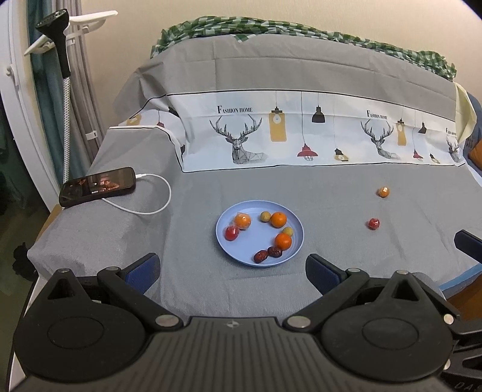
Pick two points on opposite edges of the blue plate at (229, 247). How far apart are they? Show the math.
Physical span ≈ 20.3 cm
Edges: (215, 233), (304, 233)
Apparent span = 304 − 215 = 89 px
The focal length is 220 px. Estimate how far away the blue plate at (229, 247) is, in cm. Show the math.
Distance from the camera = focal length × physical span ÷ apparent span = 220 × 20.3 ÷ 89 = 50.2 cm
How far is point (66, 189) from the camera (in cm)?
36.1
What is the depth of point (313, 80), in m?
0.73
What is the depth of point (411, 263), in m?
0.41
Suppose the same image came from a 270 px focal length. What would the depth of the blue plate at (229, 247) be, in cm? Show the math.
Distance from the camera = focal length × physical span ÷ apparent span = 270 × 20.3 ÷ 89 = 61.6 cm
